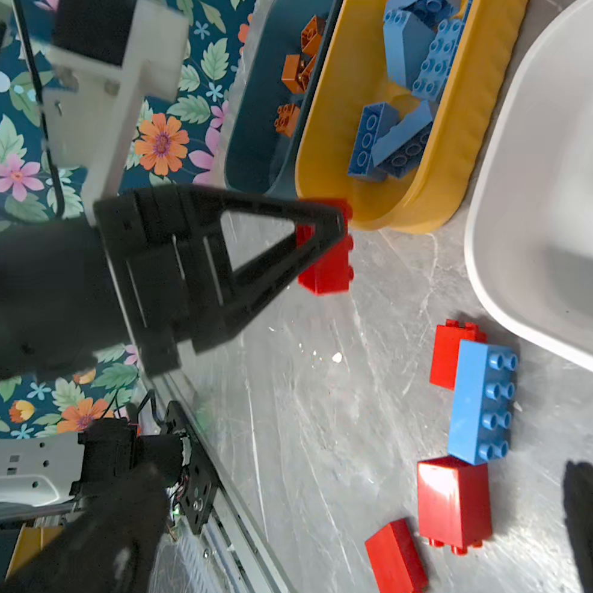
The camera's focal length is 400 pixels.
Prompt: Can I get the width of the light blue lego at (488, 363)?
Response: ~3.7 centimeters

